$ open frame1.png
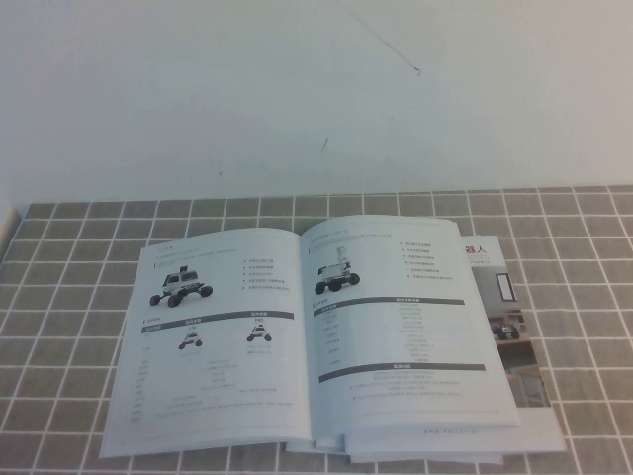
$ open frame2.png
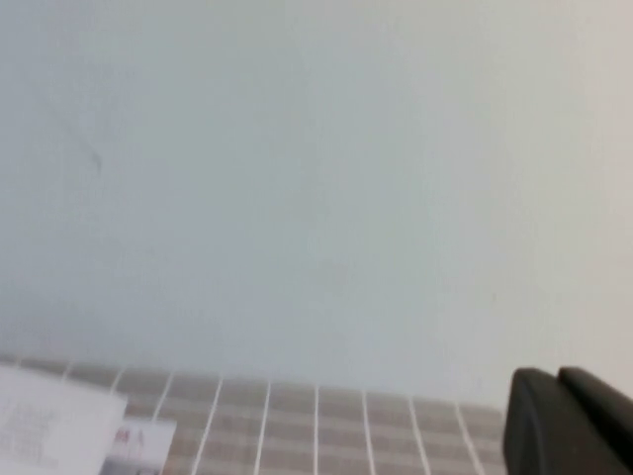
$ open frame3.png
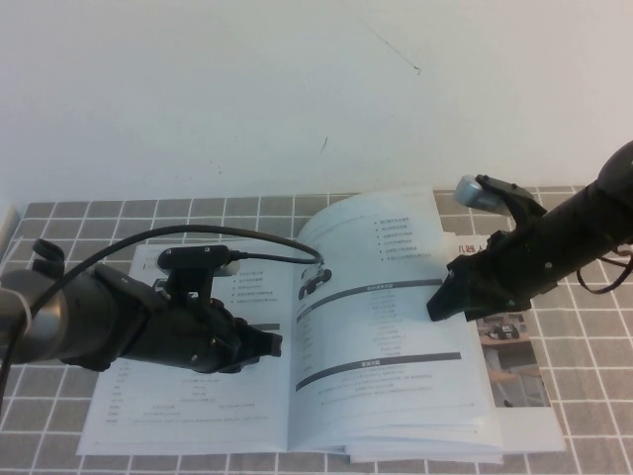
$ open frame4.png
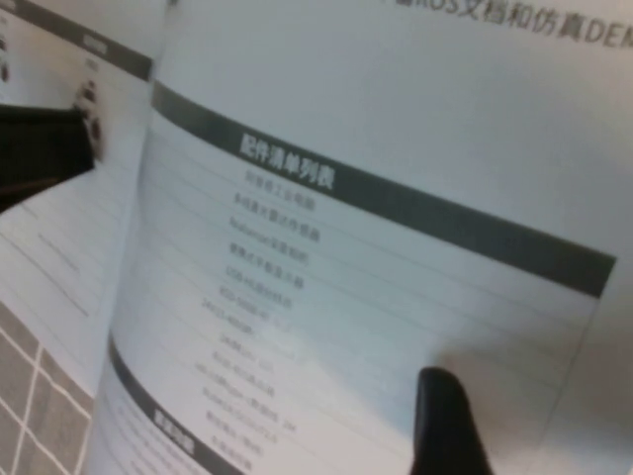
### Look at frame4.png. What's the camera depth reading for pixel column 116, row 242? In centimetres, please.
22.2

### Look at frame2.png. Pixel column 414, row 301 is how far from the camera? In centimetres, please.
55.4

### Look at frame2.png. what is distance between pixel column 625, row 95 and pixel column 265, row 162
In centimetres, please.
29.4

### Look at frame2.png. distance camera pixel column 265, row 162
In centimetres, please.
50.2

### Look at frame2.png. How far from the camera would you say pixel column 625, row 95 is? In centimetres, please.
48.2

